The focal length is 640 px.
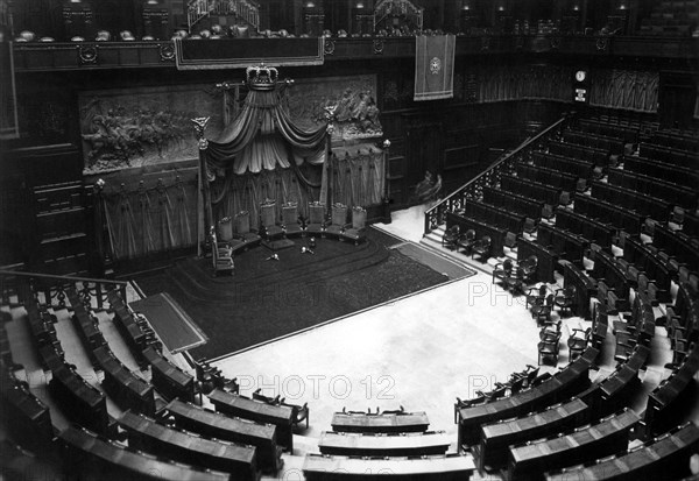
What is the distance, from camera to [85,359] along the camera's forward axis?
15102mm

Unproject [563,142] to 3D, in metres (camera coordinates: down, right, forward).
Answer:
(-3.97, 8.67, 25.86)

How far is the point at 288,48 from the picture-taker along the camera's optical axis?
21.9m

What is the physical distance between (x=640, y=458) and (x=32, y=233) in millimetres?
16976

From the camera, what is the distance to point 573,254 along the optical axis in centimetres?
1973

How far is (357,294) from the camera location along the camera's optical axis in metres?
19.5

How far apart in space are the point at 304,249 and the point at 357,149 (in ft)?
16.7

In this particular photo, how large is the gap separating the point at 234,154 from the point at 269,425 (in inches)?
485

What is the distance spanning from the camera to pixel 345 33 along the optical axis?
23.9 metres

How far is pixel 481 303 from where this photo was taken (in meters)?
18.9

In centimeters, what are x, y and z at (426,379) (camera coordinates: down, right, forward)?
(327, 183, 1503)

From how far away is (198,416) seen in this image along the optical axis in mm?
11703

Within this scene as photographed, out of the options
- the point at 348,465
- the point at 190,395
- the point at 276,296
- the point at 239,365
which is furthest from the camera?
the point at 276,296

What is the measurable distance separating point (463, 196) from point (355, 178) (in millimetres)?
4291

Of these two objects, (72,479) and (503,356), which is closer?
(72,479)

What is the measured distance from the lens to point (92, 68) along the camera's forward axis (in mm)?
18438

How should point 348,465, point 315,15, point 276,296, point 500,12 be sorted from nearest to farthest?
point 348,465 → point 276,296 → point 315,15 → point 500,12

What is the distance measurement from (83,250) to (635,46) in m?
20.9

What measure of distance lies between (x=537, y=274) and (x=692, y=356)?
7471 mm

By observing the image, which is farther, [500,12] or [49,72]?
[500,12]

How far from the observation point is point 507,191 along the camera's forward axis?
2431cm

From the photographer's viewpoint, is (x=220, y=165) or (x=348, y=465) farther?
(x=220, y=165)

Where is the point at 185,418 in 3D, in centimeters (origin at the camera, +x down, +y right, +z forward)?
(327, -300, 1170)
